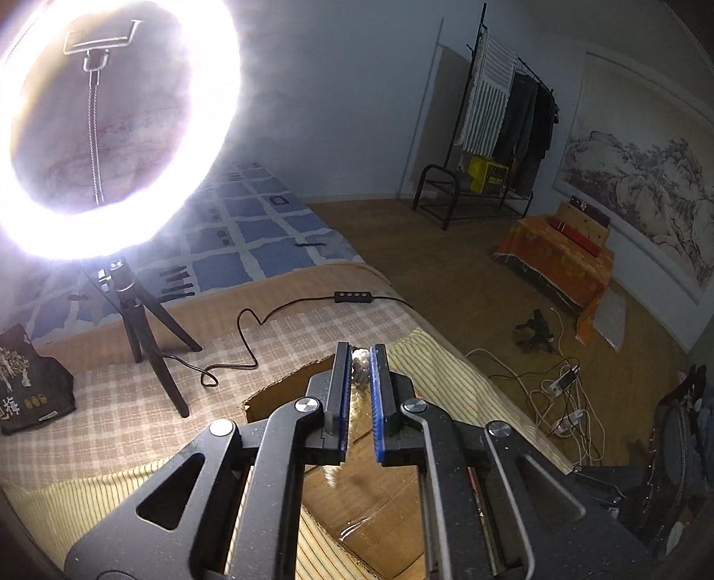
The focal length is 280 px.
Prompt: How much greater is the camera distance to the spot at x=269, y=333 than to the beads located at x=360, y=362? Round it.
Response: About 29cm.

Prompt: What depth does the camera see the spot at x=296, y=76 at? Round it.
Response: About 117cm.

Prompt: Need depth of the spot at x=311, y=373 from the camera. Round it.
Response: About 31cm.

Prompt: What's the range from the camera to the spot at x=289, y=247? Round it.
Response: About 65cm.

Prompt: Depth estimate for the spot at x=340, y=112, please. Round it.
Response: About 145cm.

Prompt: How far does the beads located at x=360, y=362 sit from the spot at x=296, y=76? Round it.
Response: About 160cm.

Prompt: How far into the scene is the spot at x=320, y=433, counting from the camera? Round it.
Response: About 7cm.

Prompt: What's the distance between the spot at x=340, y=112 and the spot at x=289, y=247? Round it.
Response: About 124cm.

